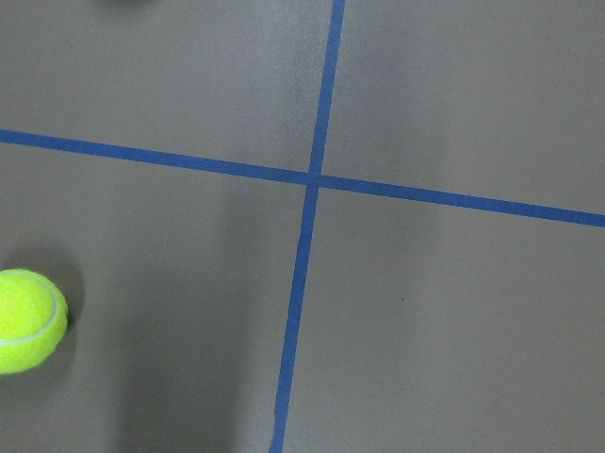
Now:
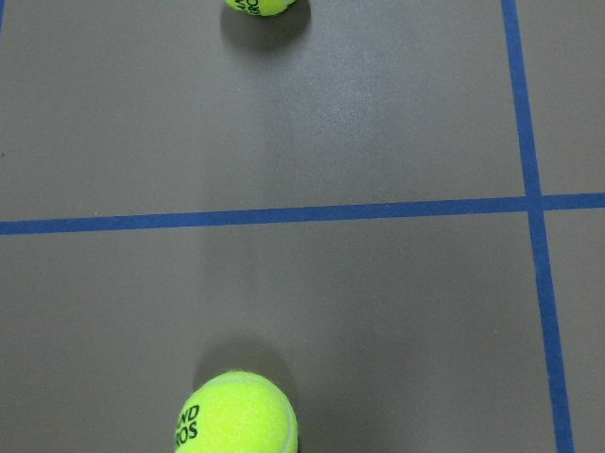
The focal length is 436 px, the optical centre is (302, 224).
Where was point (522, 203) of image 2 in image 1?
[304, 177]
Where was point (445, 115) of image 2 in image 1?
[261, 93]
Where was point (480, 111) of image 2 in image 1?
[290, 96]
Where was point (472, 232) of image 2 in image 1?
[258, 194]
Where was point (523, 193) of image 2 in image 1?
[306, 170]
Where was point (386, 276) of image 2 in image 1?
[180, 217]
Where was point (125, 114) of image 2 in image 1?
out of view
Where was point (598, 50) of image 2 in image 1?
[397, 65]
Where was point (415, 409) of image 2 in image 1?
[178, 325]
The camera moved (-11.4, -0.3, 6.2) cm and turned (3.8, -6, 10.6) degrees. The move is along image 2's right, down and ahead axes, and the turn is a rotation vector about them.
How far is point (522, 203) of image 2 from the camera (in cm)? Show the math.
Match in image 1: (304, 177)
Lens distortion: small
With the camera's turn undone = (304, 177) rotated by (-3.8, 6, -10.6) degrees = (343, 202)
Parallax in x = 343 - 522 = -179 px
Pixels from centre = 343 - 302 = 41 px
Depth = (focal length * move right - pixels from centre * move ahead) / parallax = (436 * (-11.4) - 41 * 6.2) / (-179) = (-4970.4 - 254.2) / (-179) = -5224.6 / (-179) = 29.2 cm
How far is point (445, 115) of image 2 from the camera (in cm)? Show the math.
Match in image 1: (261, 93)
Lens distortion: small
With the camera's turn undone = (261, 93) rotated by (-3.8, 6, -10.6) degrees = (287, 130)
Parallax in x = 287 - 445 = -158 px
Pixels from centre = 287 - 302 = -15 px
Depth = (focal length * move right - pixels from centre * move ahead) / parallax = (436 * (-11.4) - (-15) * 6.2) / (-158) = (-4970.4 - (-93)) / (-158) = -4877.4 / (-158) = 30.9 cm
